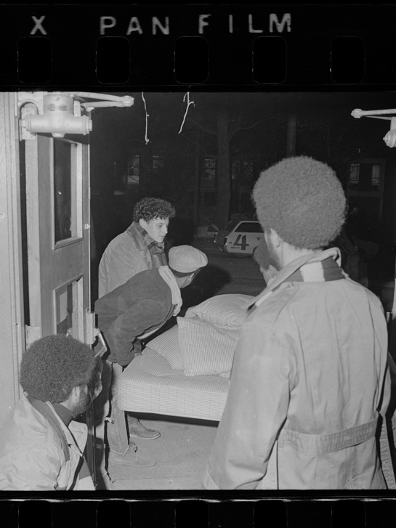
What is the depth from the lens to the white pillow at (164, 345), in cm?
257.4
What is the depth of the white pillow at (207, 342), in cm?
250.2
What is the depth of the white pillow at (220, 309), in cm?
256.8
